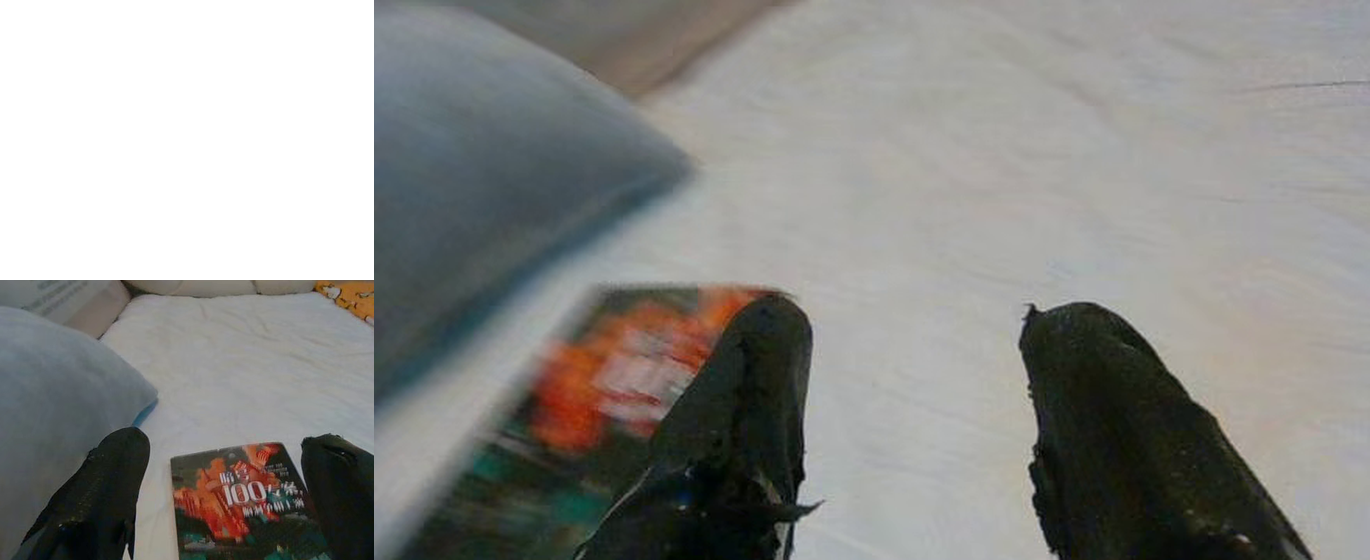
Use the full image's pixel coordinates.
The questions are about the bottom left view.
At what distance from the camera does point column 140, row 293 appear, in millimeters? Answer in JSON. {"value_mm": 1034}
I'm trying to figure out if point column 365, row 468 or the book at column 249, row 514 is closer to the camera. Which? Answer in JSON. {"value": "point column 365, row 468"}
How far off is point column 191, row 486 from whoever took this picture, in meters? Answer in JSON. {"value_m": 0.321}
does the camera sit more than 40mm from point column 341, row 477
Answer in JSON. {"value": true}
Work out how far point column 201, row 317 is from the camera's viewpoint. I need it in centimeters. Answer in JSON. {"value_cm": 82.5}
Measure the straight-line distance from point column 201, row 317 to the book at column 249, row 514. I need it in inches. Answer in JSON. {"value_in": 26.1}
